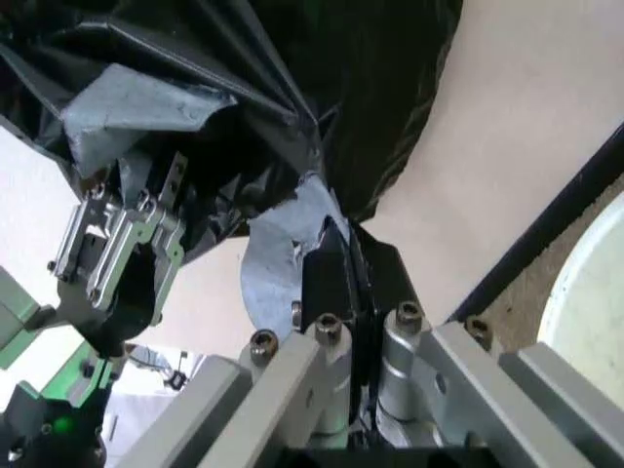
depth reading for point x=309, y=347 ... 3.0 inches
point x=552, y=125 range from camera ... 15.7 inches
depth at point x=455, y=283 ... 23.0 inches
point x=471, y=144 camera distance ... 16.3 inches
straight-line distance point x=36, y=167 to point x=552, y=125 ... 26.3 inches
point x=438, y=303 depth (from camera) ... 24.5 inches
farther from viewpoint point x=36, y=167 vs point x=152, y=214 ... point x=36, y=167
